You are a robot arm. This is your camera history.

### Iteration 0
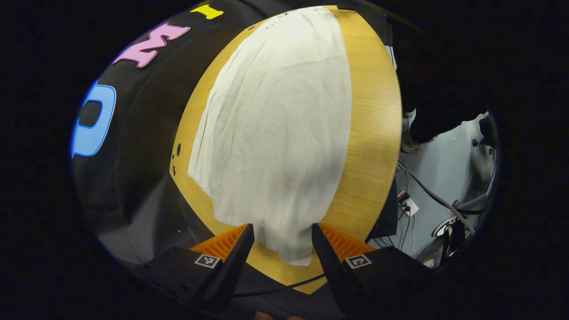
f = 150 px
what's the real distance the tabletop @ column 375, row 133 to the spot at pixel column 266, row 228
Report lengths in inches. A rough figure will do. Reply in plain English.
Just about 7 in.

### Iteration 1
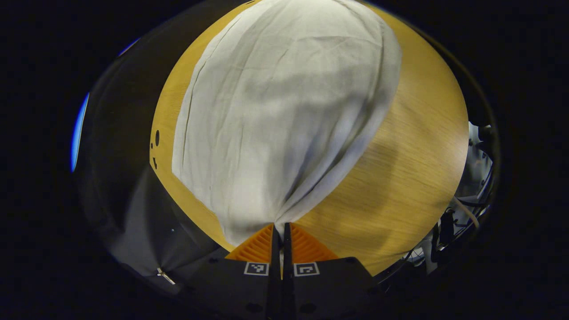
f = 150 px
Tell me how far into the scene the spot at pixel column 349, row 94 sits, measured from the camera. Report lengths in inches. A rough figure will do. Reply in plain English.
Roughly 4 in from the viewpoint.
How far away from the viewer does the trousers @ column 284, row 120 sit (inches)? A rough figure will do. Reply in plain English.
It's 5 in away.
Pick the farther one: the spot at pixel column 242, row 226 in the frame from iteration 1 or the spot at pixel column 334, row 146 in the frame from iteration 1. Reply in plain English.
The spot at pixel column 242, row 226 in the frame from iteration 1 is the more distant one.
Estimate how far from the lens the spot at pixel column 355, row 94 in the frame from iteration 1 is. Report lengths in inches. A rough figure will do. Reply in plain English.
The depth is 4 in.
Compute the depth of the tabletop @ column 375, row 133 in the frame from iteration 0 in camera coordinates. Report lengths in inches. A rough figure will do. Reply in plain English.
Estimated at 5 in.
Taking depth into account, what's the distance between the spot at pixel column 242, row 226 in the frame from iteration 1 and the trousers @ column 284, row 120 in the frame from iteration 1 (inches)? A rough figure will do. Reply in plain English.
Somewhere around 6 in.
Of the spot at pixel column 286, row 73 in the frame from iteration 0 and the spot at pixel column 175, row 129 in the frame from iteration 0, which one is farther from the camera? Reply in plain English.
I think the spot at pixel column 175, row 129 in the frame from iteration 0.
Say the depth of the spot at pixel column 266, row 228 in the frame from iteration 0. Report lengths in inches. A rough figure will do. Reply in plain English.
Depth: 6 in.
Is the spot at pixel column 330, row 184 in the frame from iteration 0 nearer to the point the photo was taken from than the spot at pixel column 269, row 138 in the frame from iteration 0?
Yes
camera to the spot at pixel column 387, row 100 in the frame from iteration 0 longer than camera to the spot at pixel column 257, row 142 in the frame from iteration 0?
No
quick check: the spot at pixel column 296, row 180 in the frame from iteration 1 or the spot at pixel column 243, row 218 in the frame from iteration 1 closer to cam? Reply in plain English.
The spot at pixel column 296, row 180 in the frame from iteration 1, I think.
